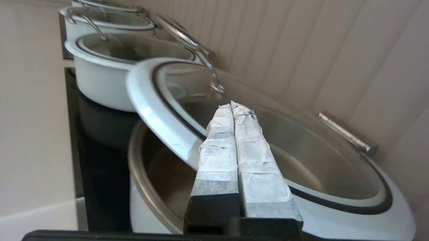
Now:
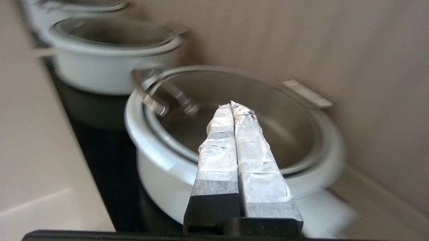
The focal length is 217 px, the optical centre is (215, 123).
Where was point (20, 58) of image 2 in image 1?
[48, 68]
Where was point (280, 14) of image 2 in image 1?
[313, 40]
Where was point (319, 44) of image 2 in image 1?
[358, 75]
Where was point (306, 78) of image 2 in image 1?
[340, 112]
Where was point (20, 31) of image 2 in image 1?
[55, 43]
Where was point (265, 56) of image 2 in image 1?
[292, 84]
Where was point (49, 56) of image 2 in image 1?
[74, 67]
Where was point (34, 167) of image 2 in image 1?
[23, 184]
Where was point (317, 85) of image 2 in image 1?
[352, 122]
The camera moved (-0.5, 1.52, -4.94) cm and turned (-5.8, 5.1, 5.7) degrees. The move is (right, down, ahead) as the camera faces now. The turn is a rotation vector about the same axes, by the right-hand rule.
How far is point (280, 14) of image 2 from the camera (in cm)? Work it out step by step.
Same point in image 1: (313, 40)
Lens distortion: small
With the camera's turn undone = (313, 40) rotated by (5.8, -5.1, -5.7) degrees = (285, 8)
Parallax in y = 8 - 14 = -6 px, too small to triangulate
Depth ~ 48.7 cm
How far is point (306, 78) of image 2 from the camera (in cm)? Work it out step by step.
Same point in image 1: (340, 112)
Lens distortion: small
With the camera's turn undone = (340, 112) rotated by (5.8, -5.1, -5.7) degrees = (314, 80)
Parallax in x = 314 - 306 = 8 px, too small to triangulate
Depth ~ 47.9 cm
